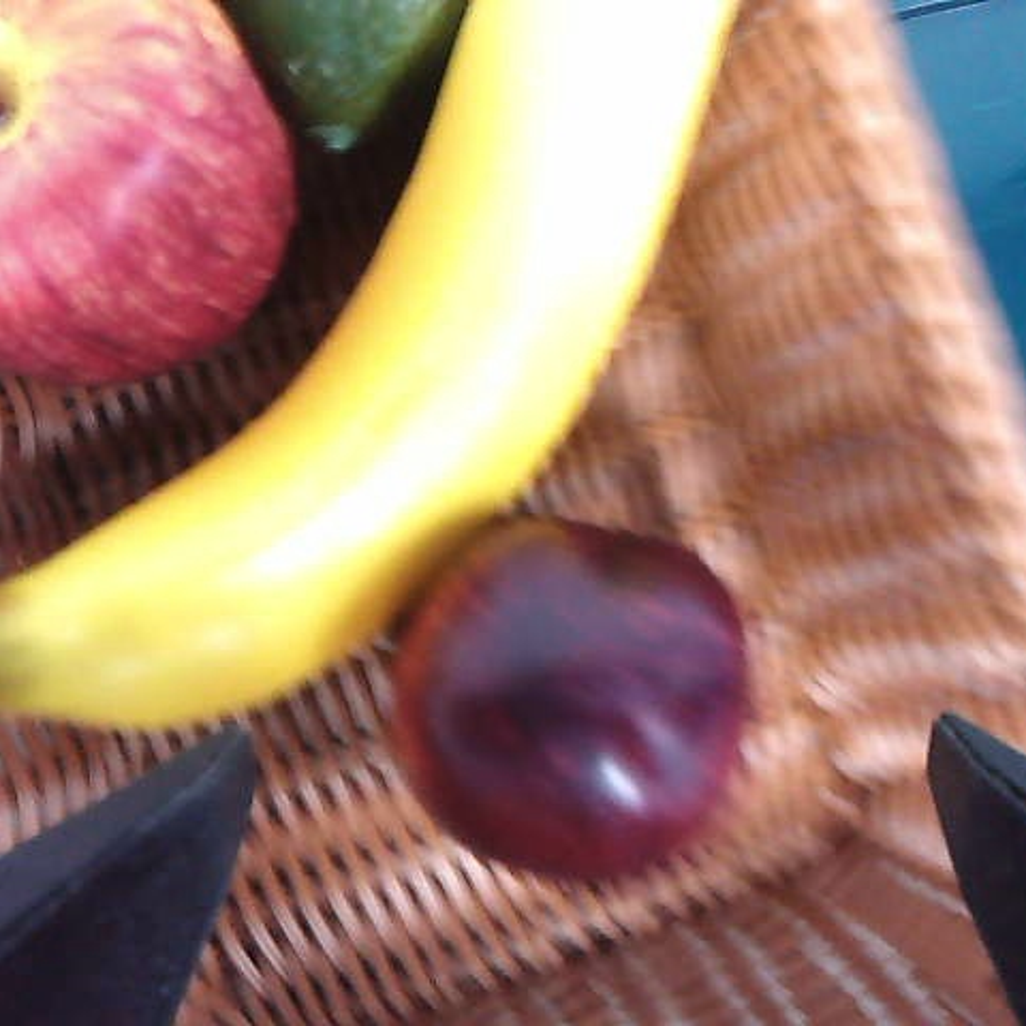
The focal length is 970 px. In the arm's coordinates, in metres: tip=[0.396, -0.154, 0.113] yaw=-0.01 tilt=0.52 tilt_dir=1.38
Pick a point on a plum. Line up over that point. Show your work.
Plum: pixel (569, 697)
Where the gripper would land: (593, 739)
Offset right in the picture ≈ -0.004 m
Offset up in the picture ≈ 0.005 m
Picture right, in the arm's axes = (cos(yaw), sin(yaw)) = (cos(-0.01), sin(-0.01)) = (1.000, -0.010)
Picture up, in the arm's axes = (-sin(yaw), cos(yaw)) = (0.010, 1.000)
Move = offset right * picture right + offset up * picture up = -0.004 * (1.000, -0.010) + 0.005 * (0.010, 1.000) = (-0.004, 0.005) m
Goal = tip + move = (0.396, -0.154) + (-0.004, 0.005) = (0.392, -0.149) m
Distance to move = sqrt((-0.004)^2 + 0.005^2) = 0.006 m
Lined up already (within 0.02 m)? 0.006 < 0.02, so yes
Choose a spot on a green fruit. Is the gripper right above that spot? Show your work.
Green fruit: pixel (334, 54)
Where the gripper would land: (593, 739)
Offset right in the picture ≈ -0.041 m
Offset up in the picture ≈ 0.111 m
Picture right, in the arm's axes = (cos(yaw), sin(yaw)) = (cos(-0.01), sin(-0.01)) = (1.000, -0.010)
Picture up, in the arm's axes = (-sin(yaw), cos(yaw)) = (0.010, 1.000)
Move = offset right * picture right + offset up * picture up = -0.041 * (1.000, -0.010) + 0.111 * (0.010, 1.000) = (-0.040, 0.111) m
Goal = tip + move = (0.396, -0.154) + (-0.040, 0.111) = (0.356, -0.043) m
Distance to move = sqrt((-0.040)^2 + 0.111^2) = 0.118 m
Lined up (within 0.02 m)? 0.118 >= 0.02, so no
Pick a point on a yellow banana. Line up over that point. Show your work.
Yellow banana: pixel (385, 405)
Where the gripper would land: (593, 739)
Offset right in the picture ≈ -0.032 m
Offset up in the picture ≈ 0.052 m
Picture right, in the arm's axes = (cos(yaw), sin(yaw)) = (cos(-0.01), sin(-0.01)) = (1.000, -0.010)
Picture up, in the arm's axes = (-sin(yaw), cos(yaw)) = (0.010, 1.000)
Move = offset right * picture right + offset up * picture up = -0.032 * (1.000, -0.010) + 0.052 * (0.010, 1.000) = (-0.031, 0.052) m
Goal = tip + move = (0.396, -0.154) + (-0.031, 0.052) = (0.365, -0.102) m
Distance to move = sqrt((-0.031)^2 + 0.052^2) = 0.061 m
Lined up already (within 0.02 m)? 0.061 >= 0.02, so no
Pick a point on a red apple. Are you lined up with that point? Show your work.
Red apple: pixel (90, 195)
Where the gripper would land: (593, 739)
Offset right in the picture ≈ -0.069 m
Offset up in the picture ≈ 0.073 m
Picture right, in the arm's axes = (cos(yaw), sin(yaw)) = (cos(-0.01), sin(-0.01)) = (1.000, -0.010)
Picture up, in the arm's axes = (-sin(yaw), cos(yaw)) = (0.010, 1.000)
Move = offset right * picture right + offset up * picture up = -0.069 * (1.000, -0.010) + 0.073 * (0.010, 1.000) = (-0.068, 0.074) m
Goal = tip + move = (0.396, -0.154) + (-0.068, 0.074) = (0.328, -0.080) m
Distance to move = sqrt((-0.068)^2 + 0.074^2) = 0.100 m
Lined up (within 0.02 m)? 0.100 >= 0.02, so no
